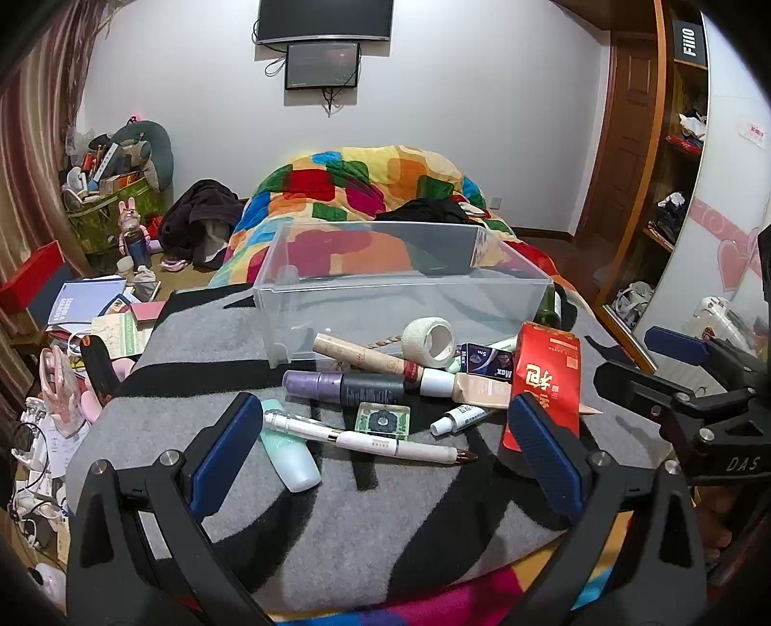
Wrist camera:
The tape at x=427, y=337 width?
4.3 cm
